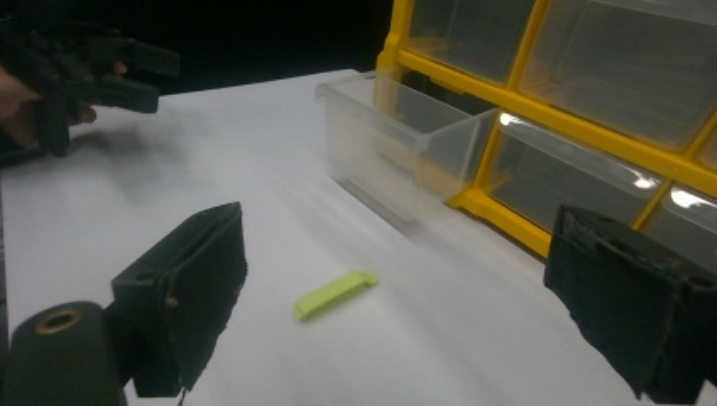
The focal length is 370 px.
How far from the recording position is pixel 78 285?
0.826ft

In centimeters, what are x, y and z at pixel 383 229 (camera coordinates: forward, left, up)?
(32.7, -2.2, -2.4)

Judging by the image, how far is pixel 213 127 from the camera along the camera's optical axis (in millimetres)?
452

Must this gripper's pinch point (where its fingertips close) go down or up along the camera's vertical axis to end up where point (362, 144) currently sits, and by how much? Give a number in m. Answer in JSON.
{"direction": "up", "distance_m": 0.055}

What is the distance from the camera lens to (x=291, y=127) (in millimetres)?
471

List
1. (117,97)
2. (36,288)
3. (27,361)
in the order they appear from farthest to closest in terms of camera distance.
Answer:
(117,97) > (36,288) > (27,361)

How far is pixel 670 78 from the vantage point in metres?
0.213

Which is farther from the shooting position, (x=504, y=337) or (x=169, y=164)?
(x=169, y=164)

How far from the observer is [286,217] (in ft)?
1.075

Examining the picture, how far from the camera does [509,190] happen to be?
31.8cm

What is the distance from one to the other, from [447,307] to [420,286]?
2.5cm

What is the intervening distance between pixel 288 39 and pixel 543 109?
45.5 centimetres

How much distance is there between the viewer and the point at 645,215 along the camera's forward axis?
9.43 inches

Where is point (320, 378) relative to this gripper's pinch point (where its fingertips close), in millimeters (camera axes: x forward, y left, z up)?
(102, 31, -96)

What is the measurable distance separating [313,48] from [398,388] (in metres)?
0.567

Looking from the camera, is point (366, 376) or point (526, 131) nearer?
point (366, 376)

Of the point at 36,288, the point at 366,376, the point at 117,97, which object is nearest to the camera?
the point at 366,376

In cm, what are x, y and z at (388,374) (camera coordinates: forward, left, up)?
(21.9, -1.8, -10.3)

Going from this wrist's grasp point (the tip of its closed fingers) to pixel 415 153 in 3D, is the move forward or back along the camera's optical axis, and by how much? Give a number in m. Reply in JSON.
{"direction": "forward", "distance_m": 0.139}

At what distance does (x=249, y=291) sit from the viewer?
259 mm

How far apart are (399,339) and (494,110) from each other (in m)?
0.190

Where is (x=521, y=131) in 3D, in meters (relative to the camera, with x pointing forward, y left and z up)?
(0.281, -0.126, 0.055)

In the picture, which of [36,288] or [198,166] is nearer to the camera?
[36,288]

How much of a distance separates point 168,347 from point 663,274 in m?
0.087

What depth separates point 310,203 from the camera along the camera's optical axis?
346 mm

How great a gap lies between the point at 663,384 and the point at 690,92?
0.218 m

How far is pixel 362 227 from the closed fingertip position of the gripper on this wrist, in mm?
214
